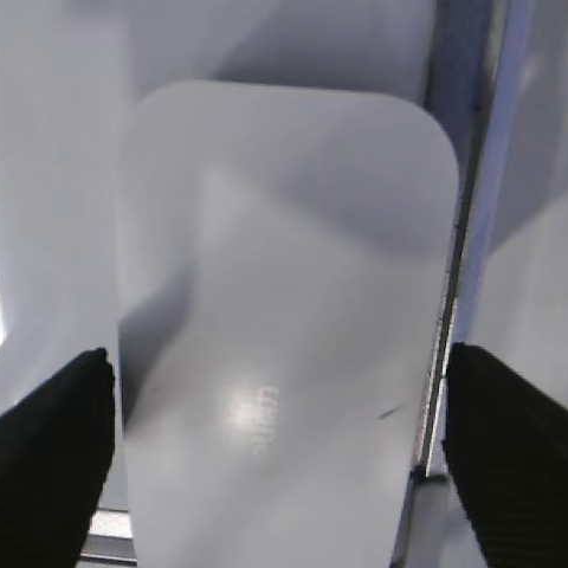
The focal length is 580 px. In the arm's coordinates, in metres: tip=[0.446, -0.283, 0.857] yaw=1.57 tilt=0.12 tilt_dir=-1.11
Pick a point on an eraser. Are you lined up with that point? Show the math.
Eraser: pixel (279, 333)
Spot straight below the gripper: (276, 383)
Gap right in the image: about 0.001 m
Gap up in the image: about 0.017 m
Image right, in the arm's axes = (cos(yaw), sin(yaw)) = (cos(1.57), sin(1.57)) = (0.001, 1.000)
Image up, in the arm's axes = (-sin(yaw), cos(yaw)) = (-1.000, 0.001)
Move = gap right * image right + gap up * image up = 0.001 * (0.001, 1.000) + 0.017 * (-1.000, 0.001) = (-0.017, 0.001) m
New position = tip + move = (0.446, -0.283) + (-0.017, 0.001) = (0.429, -0.282) m
Distance to move = sqrt((-0.017)^2 + 0.001^2) = 0.017 m
Lined up (within 0.02 m)? 0.017 < 0.02, so yes
